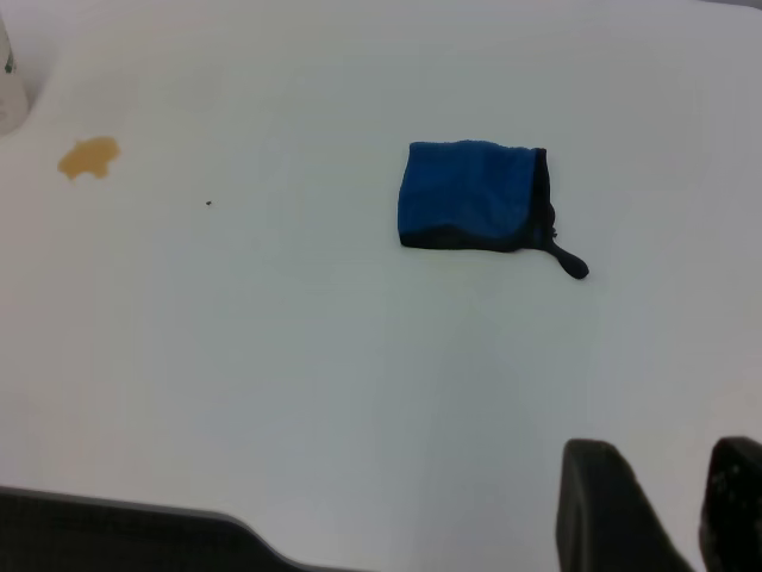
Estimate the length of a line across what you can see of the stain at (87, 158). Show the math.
Actual size ≈ 4.5 cm
Edges: (62, 159), (116, 157)
Apparent size = √((116 − 62)² + (159 − 157)²) = 54 px
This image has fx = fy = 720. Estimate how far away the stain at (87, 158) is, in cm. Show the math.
Depth = focal length × actual size / apparent size = 720 × 4.5 / 54 = 60.0 cm
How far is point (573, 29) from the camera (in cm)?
72.3
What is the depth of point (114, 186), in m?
0.60
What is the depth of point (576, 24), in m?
0.73
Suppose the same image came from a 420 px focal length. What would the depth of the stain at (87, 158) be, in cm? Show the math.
Depth = focal length × actual size / apparent size = 420 × 4.5 / 54 = 35.0 cm
